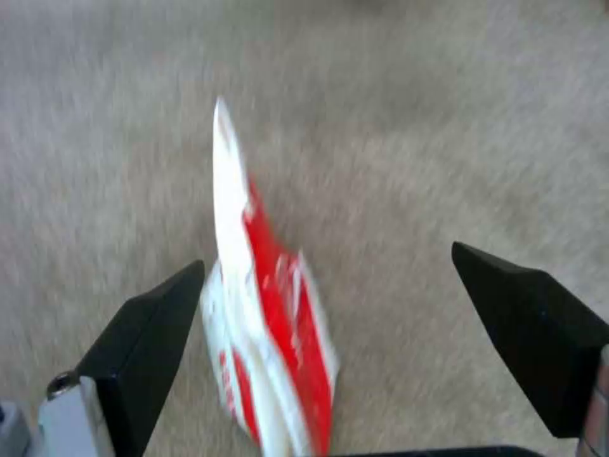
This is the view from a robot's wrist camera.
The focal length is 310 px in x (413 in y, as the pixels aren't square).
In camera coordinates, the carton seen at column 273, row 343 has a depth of 136mm.
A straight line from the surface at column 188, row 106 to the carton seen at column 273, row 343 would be 215mm long.
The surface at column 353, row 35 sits 353mm from the camera.
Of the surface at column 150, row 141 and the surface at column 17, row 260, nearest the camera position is the surface at column 17, row 260.
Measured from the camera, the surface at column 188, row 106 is 288mm away.
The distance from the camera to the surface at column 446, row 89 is 329mm.
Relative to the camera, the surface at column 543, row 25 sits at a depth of 396mm.
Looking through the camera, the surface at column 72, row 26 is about 320mm away.
